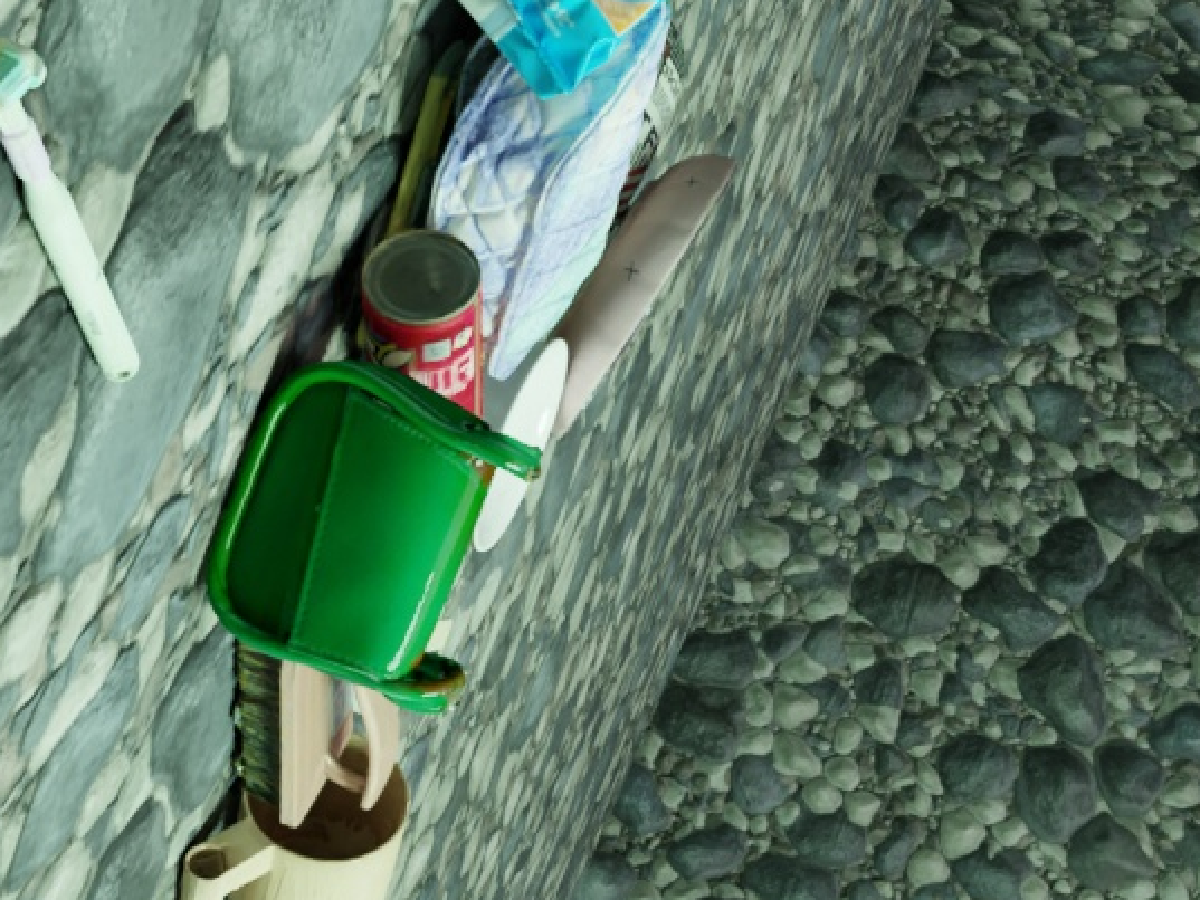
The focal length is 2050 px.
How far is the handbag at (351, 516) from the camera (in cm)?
86.0
